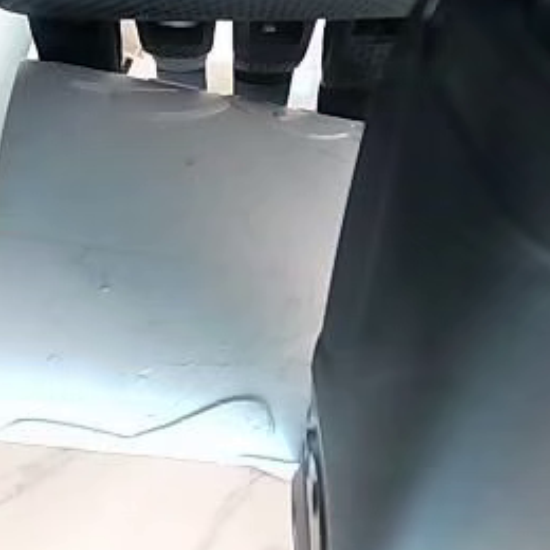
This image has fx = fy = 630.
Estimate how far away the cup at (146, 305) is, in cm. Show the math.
Real size ≈ 6.2 cm
Edges: (118, 451), (189, 92)
Apparent size = √((189 - 118)² + (451 - 92)²) = 366 px
Depth = focal length × real size / apparent size = 630 × 6.2 / 366 = 10.7 cm
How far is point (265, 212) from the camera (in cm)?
10.8
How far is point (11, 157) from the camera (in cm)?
10.9
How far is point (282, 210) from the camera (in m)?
0.108
